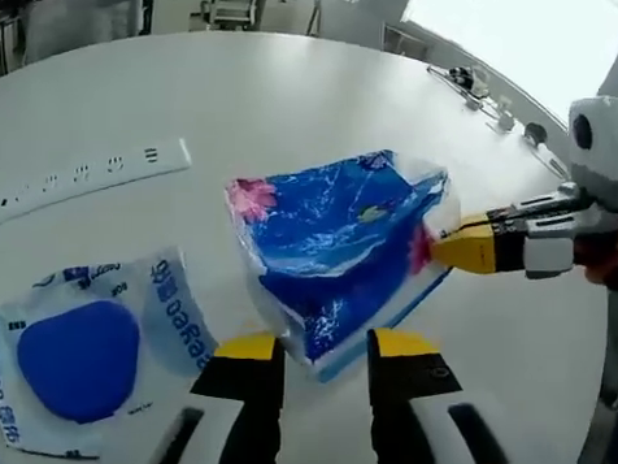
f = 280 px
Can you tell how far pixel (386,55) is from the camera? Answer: 897 mm
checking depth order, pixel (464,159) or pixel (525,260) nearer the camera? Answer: Pixel (525,260)
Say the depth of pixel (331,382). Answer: 165 mm
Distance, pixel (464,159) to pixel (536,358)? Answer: 373 mm
